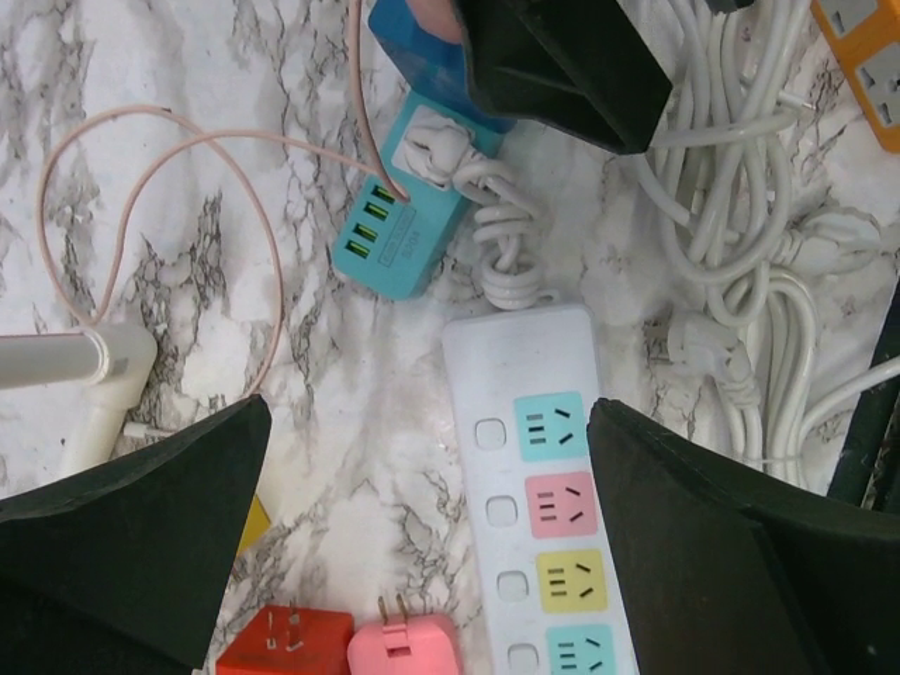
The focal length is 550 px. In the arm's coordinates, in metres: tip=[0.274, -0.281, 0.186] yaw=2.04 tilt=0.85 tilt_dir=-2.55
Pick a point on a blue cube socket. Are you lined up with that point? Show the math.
Blue cube socket: pixel (391, 242)
Going straight down, the gripper lands at: (480, 371)
Offset right in the image ≈ -0.045 m
Offset up in the image ≈ 0.066 m
Image right, in the arm's axes = (cos(yaw), sin(yaw)) = (cos(2.04), sin(2.04)) = (-0.452, 0.892)
Image up, in the arm's axes = (-sin(yaw), cos(yaw)) = (-0.892, -0.452)
Move = offset right * image right + offset up * image up = -0.045 * (-0.452, 0.892) + 0.066 * (-0.892, -0.452) = (-0.039, -0.070) m
Goal = tip + move = (0.274, -0.281) + (-0.039, -0.070) = (0.235, -0.351) m
Length of the move = sqrt((-0.039)^2 + (-0.070)^2) = 0.080 m
Lined up (within 0.02 m)? 0.080 >= 0.02, so no
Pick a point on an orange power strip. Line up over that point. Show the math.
Orange power strip: pixel (861, 28)
Going straight down, the gripper lands at: (480, 371)
Offset right in the image ≈ 0.178 m
Offset up in the image ≈ 0.159 m
Image right, in the arm's axes = (cos(yaw), sin(yaw)) = (cos(2.04), sin(2.04)) = (-0.452, 0.892)
Image up, in the arm's axes = (-sin(yaw), cos(yaw)) = (-0.892, -0.452)
Move = offset right * image right + offset up * image up = 0.178 * (-0.452, 0.892) + 0.159 * (-0.892, -0.452) = (-0.222, 0.087) m
Goal = tip + move = (0.274, -0.281) + (-0.222, 0.087) = (0.052, -0.194) m
Length of the move = sqrt((-0.222)^2 + 0.087^2) = 0.238 m
Lined up already (within 0.02 m)? 0.238 >= 0.02, so no
